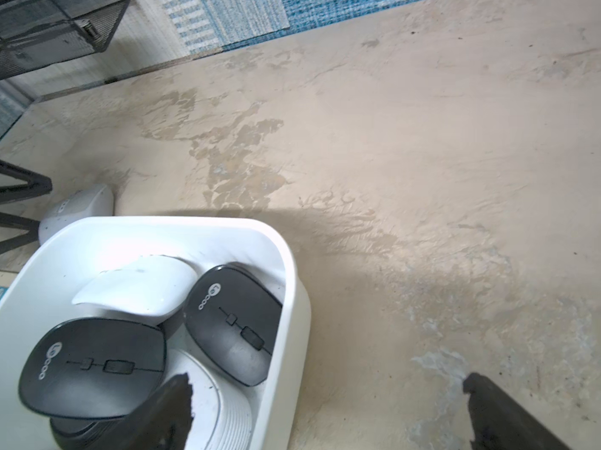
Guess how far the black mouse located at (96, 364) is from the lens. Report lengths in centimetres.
roughly 18.4 cm
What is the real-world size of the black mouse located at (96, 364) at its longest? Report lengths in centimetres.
roughly 8.9 cm
